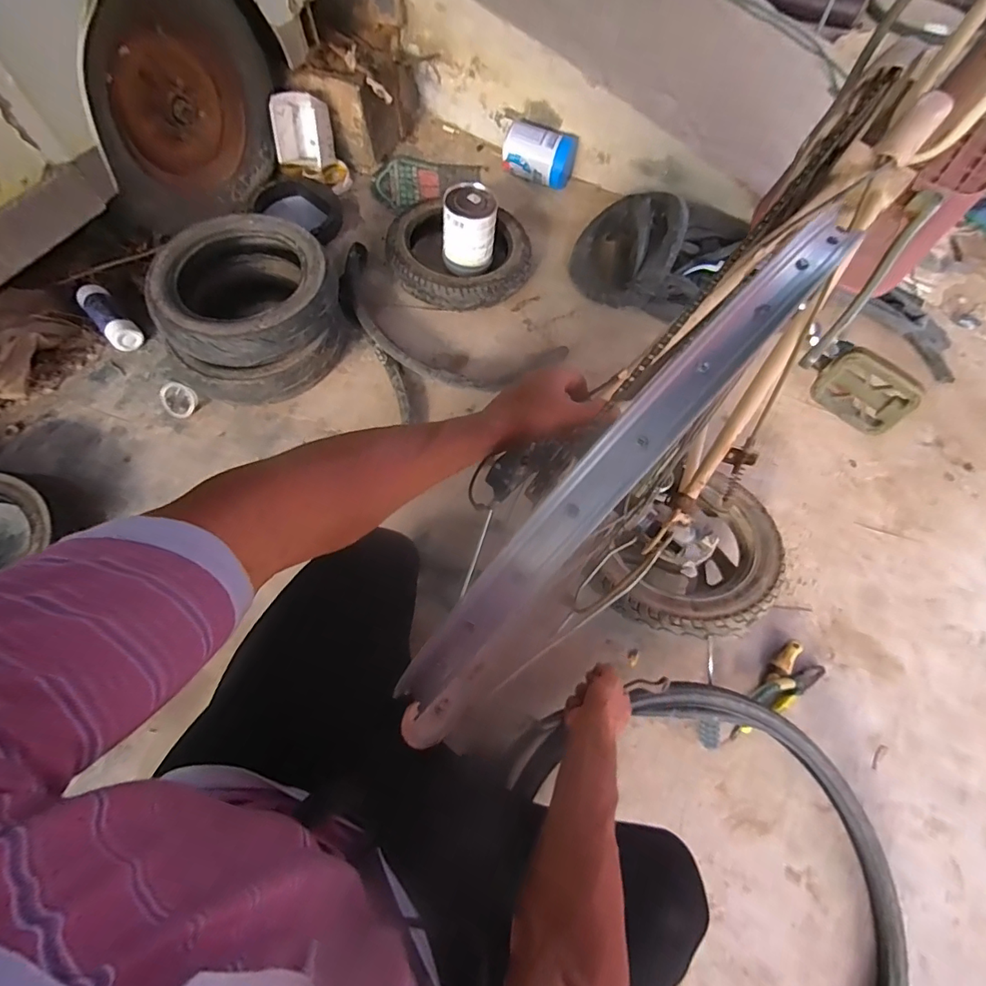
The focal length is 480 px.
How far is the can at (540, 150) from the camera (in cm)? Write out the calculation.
Edges: (502, 144), (573, 166)
Physical size ≈ 21.8 cm
Size in pixels = √((573 - 502)² + (166 - 144)²) = 74 px
Depth = focal length · physical size / size in pixels = 480 · 21.8 / 74 = 141.4 cm
